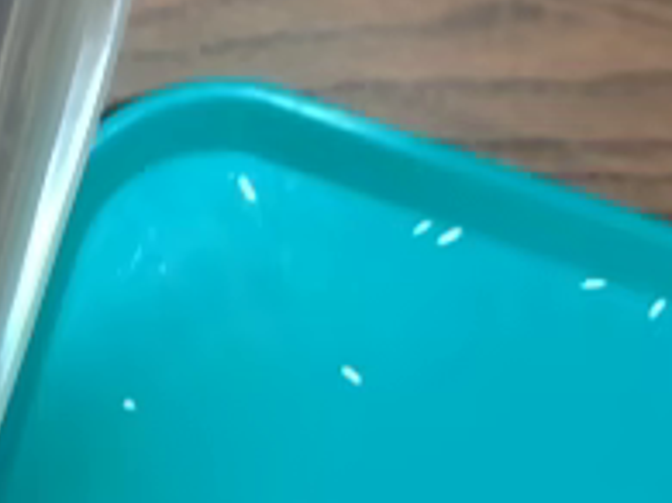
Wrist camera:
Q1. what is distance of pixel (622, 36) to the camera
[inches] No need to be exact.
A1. 13

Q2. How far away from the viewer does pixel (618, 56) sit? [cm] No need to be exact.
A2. 32

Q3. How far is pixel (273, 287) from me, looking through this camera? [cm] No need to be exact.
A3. 28

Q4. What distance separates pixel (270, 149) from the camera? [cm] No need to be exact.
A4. 28

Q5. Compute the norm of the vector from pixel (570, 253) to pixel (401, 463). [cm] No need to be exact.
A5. 7

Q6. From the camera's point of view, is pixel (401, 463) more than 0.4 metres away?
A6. no

